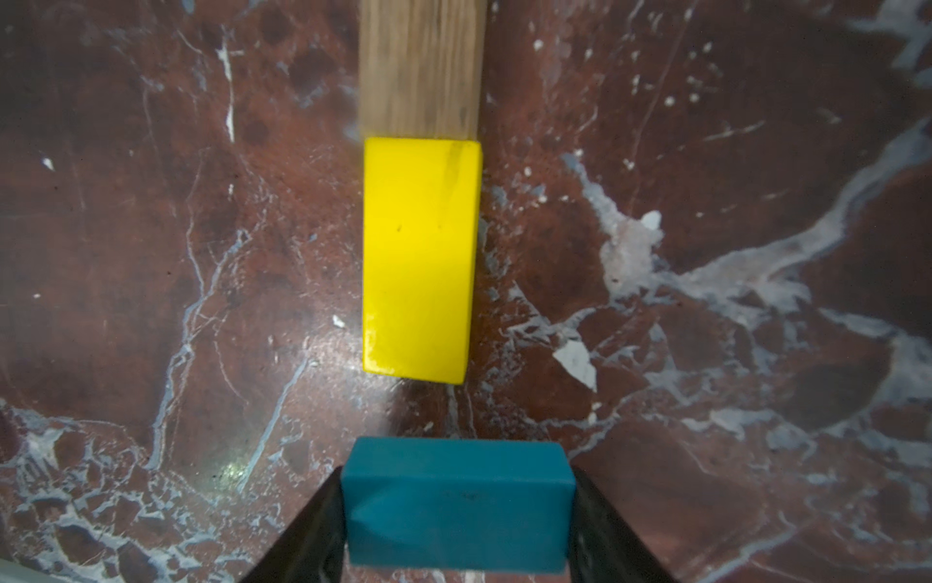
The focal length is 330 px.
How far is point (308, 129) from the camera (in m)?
0.101
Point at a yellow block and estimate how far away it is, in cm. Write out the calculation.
Location: (422, 179)
Endpoints: (363, 258), (474, 262)
Size in pixels = √((474 − 363)² + (262 − 258)²) = 111 px
Actual size ≈ 3.0 cm
Depth = focal length × actual size / size in pixels = 330 × 3.0 / 111 = 8.9 cm
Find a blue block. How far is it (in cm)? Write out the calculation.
Location: (448, 503)
Endpoints: (344, 501), (571, 508)
Size in pixels = √((571 − 344)² + (508 − 501)²) = 227 px
Actual size ≈ 5.8 cm
Depth = focal length × actual size / size in pixels = 330 × 5.8 / 227 = 8.4 cm
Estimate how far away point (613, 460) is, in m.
0.105
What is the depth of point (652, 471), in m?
0.104
